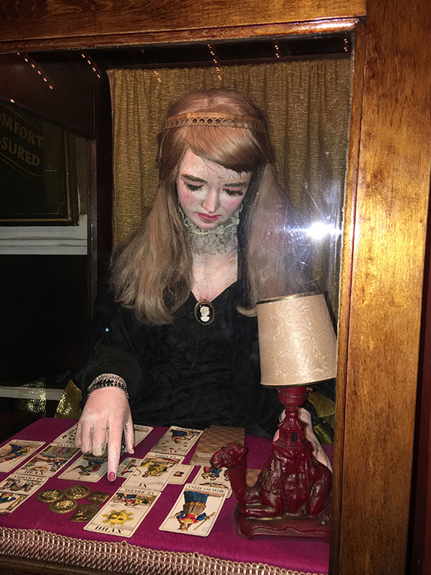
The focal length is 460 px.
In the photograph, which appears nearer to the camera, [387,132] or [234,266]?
[387,132]

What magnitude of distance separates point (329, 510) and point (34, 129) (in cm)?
99

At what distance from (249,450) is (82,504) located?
364mm

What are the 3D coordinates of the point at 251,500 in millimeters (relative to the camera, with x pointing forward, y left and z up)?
(882, -69, -411)

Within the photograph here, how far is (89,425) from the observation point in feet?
3.33

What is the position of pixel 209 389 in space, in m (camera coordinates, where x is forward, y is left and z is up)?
(1.03, 0.01, -0.23)

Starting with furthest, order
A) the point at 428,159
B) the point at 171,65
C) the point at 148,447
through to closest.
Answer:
the point at 148,447 > the point at 171,65 > the point at 428,159

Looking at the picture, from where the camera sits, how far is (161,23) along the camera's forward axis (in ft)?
2.46

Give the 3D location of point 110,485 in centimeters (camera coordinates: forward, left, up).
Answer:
(97, 22, -42)

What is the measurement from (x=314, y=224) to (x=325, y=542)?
1.87ft

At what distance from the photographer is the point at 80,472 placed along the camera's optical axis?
100 centimetres

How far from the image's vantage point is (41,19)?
79 centimetres

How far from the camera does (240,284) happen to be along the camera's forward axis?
3.17ft

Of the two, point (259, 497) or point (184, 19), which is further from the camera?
point (259, 497)

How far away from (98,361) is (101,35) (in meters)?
0.68

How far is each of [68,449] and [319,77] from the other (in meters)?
0.95

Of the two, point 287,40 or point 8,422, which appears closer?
point 287,40

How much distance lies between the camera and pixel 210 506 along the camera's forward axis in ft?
2.98

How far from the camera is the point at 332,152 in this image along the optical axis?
0.78m

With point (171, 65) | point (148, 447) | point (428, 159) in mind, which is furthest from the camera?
point (148, 447)

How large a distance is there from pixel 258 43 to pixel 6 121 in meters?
0.61

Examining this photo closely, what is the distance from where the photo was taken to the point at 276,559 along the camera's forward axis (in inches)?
31.5

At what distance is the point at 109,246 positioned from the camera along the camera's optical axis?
1.02 meters
